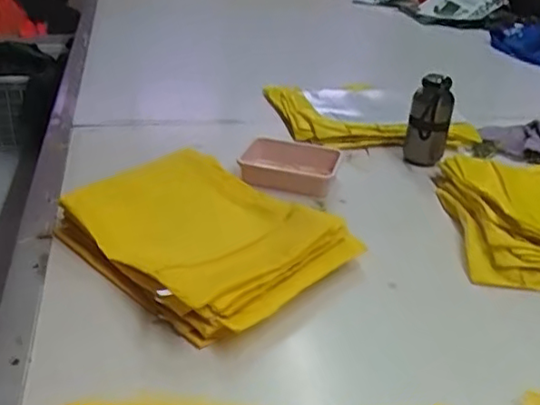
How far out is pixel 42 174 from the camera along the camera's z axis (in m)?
1.15

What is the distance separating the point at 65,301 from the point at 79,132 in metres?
0.55

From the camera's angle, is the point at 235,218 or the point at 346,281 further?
the point at 235,218

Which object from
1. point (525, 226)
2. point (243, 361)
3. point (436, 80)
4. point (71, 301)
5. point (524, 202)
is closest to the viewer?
point (243, 361)

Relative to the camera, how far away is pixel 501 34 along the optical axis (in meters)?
2.18

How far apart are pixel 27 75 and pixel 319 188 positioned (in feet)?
6.42

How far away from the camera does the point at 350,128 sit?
1.30 meters

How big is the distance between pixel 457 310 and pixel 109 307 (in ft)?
1.53

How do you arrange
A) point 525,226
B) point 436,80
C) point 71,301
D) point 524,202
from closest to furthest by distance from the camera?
1. point 71,301
2. point 525,226
3. point 524,202
4. point 436,80

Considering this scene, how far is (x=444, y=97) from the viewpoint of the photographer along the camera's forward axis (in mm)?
1179

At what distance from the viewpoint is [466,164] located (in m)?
1.12

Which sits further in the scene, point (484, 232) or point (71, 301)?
point (484, 232)

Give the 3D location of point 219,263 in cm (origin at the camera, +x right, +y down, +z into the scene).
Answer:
(-6.6, 8.0, 80.0)

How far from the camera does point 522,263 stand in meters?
0.88

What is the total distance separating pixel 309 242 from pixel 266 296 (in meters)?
0.12

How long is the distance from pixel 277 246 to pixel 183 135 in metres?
0.64

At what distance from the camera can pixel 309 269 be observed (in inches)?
32.59

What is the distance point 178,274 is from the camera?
0.76 m

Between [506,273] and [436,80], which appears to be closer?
[506,273]

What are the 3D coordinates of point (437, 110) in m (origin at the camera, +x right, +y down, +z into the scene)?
(0.314, -0.172, 1.163)

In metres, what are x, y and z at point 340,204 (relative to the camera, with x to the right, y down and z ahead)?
(0.120, 0.004, 1.052)

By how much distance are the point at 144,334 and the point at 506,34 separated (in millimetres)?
1896

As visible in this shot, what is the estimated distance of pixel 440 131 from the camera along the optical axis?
1.18 m
